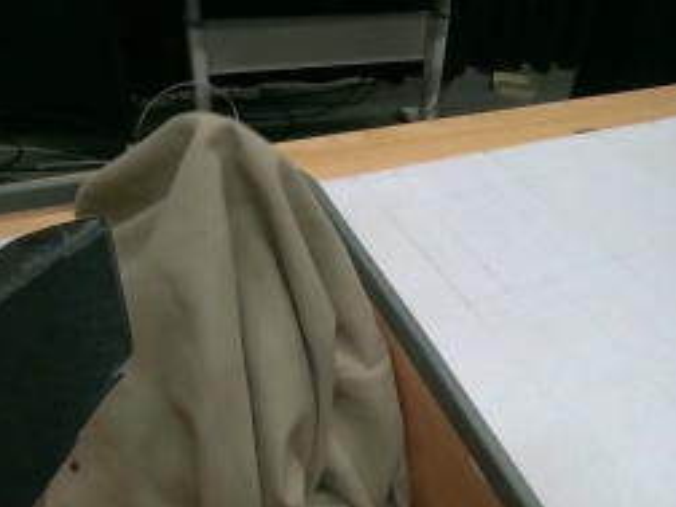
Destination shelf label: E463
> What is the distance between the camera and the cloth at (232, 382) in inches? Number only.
6.2
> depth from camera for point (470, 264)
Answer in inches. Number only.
14.2
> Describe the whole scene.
A beige, draped fabric hangs in folds over a grey-edged divider, with a dark object beside it on the left. To the right is a white surface marked with faint lines and bordered by light wood. Behind it, the background is dark, with a pale metal frame and some cables.
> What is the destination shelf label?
E463
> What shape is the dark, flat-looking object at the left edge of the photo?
It is an angular shape with straight edges and a corner near its top right.
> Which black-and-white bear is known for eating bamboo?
The giant panda
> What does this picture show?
It shows a beige cloth draped over a grey edge next to a white surface with a wooden border.
